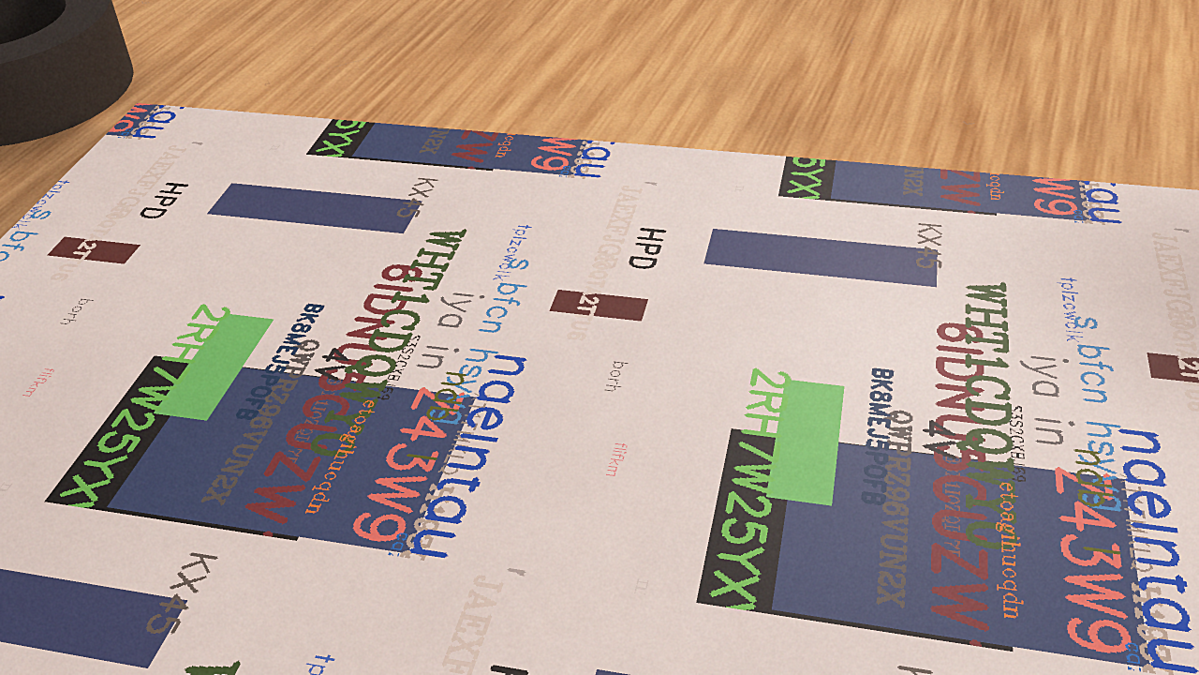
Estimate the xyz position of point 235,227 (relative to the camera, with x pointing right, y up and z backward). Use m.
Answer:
(-0.067, 0.020, -0.226)

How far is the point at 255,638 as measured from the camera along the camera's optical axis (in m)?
0.155

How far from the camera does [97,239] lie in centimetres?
22.5

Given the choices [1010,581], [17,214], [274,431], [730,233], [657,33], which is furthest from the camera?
[657,33]

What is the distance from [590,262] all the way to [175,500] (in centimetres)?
7.9

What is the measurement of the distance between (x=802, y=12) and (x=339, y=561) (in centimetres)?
19.9

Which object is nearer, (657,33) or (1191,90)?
(1191,90)

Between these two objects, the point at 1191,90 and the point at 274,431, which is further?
the point at 1191,90

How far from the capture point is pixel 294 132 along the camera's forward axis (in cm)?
25.2

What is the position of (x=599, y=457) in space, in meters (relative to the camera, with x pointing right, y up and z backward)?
(0.000, -0.017, -0.177)

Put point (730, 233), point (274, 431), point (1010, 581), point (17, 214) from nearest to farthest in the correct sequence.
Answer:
point (1010, 581) < point (274, 431) < point (730, 233) < point (17, 214)

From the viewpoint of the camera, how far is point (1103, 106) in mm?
265

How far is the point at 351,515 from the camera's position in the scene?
171 millimetres

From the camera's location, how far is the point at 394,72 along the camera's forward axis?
0.953 feet

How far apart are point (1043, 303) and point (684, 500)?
0.073m

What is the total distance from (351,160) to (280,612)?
4.33 inches

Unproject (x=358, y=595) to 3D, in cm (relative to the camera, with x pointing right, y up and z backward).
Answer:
(-3.2, -3.4, -16.0)

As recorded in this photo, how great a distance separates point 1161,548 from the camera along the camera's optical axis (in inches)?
6.31

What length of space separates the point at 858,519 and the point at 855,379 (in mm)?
29

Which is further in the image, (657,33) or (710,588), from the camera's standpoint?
(657,33)

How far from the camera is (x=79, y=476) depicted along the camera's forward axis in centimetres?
17.9

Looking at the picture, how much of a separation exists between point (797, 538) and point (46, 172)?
186 millimetres

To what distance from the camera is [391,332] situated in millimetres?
201
